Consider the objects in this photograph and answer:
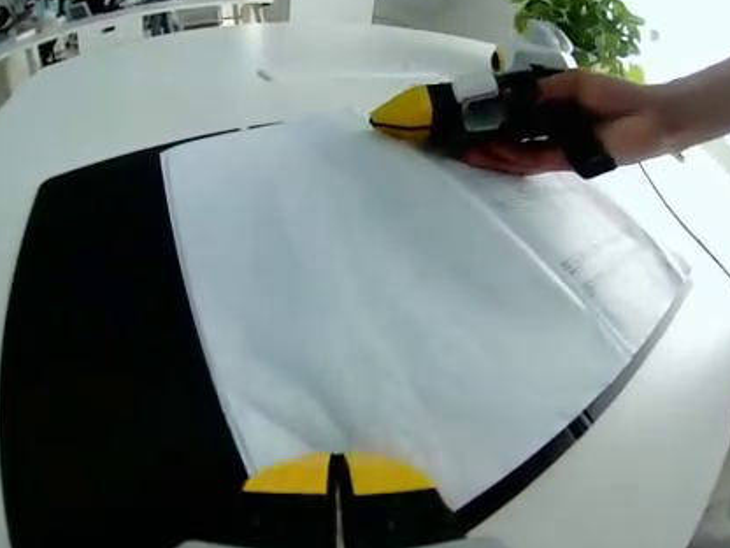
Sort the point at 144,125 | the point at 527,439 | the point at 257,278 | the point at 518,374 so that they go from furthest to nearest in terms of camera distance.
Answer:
the point at 144,125 > the point at 257,278 > the point at 518,374 > the point at 527,439

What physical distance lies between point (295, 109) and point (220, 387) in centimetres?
29.2

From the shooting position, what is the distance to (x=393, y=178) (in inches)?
9.74

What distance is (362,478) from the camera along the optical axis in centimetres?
9.0

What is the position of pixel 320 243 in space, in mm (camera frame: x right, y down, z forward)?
(-24, -16, 196)

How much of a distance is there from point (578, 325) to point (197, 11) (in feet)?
14.230

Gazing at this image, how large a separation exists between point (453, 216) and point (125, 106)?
0.376 m

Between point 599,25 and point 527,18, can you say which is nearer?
point 599,25

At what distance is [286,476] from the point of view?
0.089 metres

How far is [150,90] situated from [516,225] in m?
0.437

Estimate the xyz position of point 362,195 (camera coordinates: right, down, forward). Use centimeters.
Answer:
(-0.1, -4.9, 23.0)

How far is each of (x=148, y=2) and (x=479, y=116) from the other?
4.484 m

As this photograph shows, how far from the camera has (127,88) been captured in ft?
1.227

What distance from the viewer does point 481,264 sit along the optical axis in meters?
0.199

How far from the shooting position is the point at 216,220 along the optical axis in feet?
0.658

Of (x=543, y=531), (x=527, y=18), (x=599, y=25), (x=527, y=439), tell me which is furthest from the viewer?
(x=527, y=18)

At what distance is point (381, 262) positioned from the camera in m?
0.191

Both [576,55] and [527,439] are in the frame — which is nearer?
[527,439]

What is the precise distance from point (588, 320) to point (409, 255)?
11.0 centimetres

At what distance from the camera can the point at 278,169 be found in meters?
0.244

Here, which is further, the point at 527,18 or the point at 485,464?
the point at 527,18

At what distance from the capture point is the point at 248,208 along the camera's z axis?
0.691ft

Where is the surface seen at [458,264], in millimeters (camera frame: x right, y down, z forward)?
(51, -5, 196)
